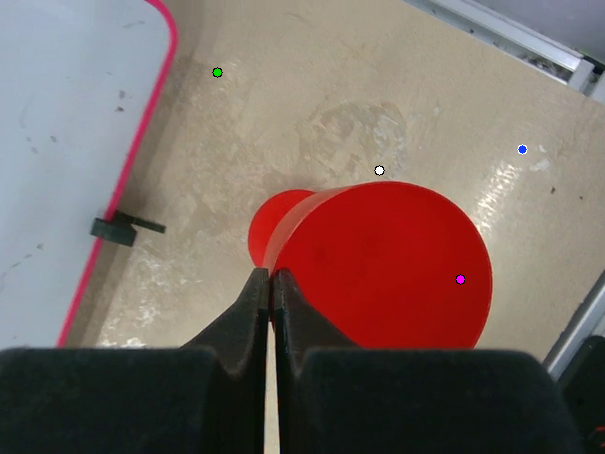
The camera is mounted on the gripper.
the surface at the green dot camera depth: 32 centimeters
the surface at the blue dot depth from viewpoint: 31 centimeters
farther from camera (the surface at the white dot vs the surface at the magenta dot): the surface at the white dot
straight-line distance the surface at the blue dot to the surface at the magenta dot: 20 centimeters
